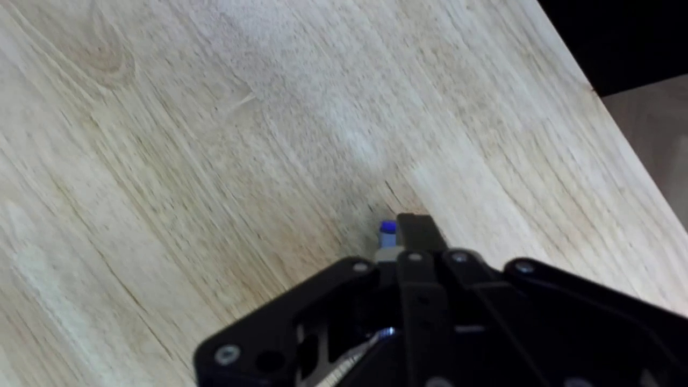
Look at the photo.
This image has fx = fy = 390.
the spot at pixel (429, 82) depth - 26.4 centimeters
lens-to-spot at pixel (100, 123) distance - 26.5 centimeters
the spot at pixel (59, 239) / the spot at pixel (309, 180) distance - 17.6 centimeters
closer to viewer the spot at pixel (642, 121) vs the spot at pixel (309, 180) - the spot at pixel (309, 180)
Euclidean distance the spot at pixel (279, 303) to the spot at pixel (27, 324) - 27.4 centimeters
